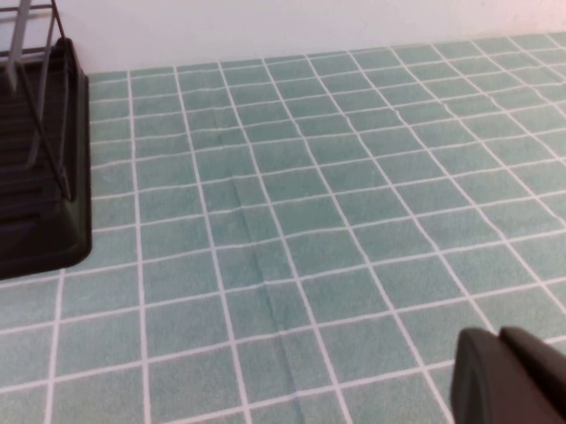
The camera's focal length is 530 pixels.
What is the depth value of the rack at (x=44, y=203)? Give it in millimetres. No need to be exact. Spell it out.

three hundred sixty-nine millimetres

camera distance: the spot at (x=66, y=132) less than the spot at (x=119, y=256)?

no

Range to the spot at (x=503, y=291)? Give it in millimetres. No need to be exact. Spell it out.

three hundred fifty-six millimetres

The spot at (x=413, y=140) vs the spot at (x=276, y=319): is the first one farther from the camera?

yes

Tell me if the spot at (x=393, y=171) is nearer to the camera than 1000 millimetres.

yes

